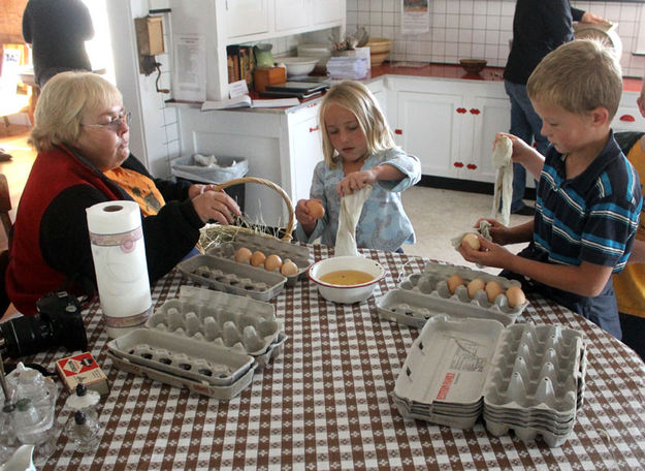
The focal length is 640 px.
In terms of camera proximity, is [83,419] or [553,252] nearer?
[83,419]

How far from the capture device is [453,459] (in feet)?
3.51

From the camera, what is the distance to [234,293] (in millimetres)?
1616

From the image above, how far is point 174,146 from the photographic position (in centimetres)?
385

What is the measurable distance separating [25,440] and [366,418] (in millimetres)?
589

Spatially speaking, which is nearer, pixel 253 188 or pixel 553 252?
pixel 553 252

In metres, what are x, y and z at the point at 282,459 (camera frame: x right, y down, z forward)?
(-0.07, 0.38, 1.08)

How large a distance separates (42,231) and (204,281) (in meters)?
0.45

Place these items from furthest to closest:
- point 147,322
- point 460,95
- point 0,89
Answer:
1. point 0,89
2. point 460,95
3. point 147,322

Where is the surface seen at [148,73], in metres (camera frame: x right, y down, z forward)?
(-0.96, -0.89, 3.55)

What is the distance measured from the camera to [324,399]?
1.23 m

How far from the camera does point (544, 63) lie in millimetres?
1467

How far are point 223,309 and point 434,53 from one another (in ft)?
13.3

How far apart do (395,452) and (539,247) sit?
2.55ft

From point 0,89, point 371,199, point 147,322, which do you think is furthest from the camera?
point 0,89

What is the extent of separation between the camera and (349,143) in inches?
83.7

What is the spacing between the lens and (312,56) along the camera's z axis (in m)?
4.74

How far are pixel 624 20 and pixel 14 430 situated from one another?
4489mm

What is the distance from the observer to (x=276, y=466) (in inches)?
41.8

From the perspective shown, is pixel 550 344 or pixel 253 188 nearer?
pixel 550 344

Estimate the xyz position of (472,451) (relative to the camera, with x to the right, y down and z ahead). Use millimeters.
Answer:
(253, 365, 1085)

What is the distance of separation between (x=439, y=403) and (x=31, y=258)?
1.21 meters

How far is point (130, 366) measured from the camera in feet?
4.25
